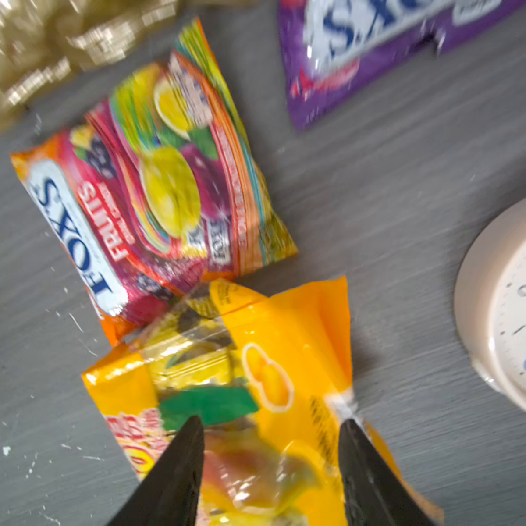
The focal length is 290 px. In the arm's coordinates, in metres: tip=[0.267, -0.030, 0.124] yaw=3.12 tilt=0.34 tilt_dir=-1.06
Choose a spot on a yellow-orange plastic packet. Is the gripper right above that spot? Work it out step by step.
Yellow-orange plastic packet: pixel (243, 358)
Where the gripper would land: (287, 383)
Offset right in the image ≈ -0.019 m
Offset up in the image ≈ 0.007 m
Image right, in the arm's axes = (cos(yaw), sin(yaw)) = (cos(3.12), sin(3.12)) = (-1.000, 0.022)
Image up, in the arm's axes = (-sin(yaw), cos(yaw)) = (-0.022, -1.000)
Move = offset right × image right + offset up × image up = -0.019 × (-1.000, 0.022) + 0.007 × (-0.022, -1.000) = (0.019, -0.007) m
Goal = tip + move = (0.267, -0.030) + (0.019, -0.007) = (0.286, -0.037) m
Length of the move = √(0.019² + (-0.007)²) = 0.02025 m
Lined up (within 0.02 m)? 0.02025 ≥ 0.02, so no
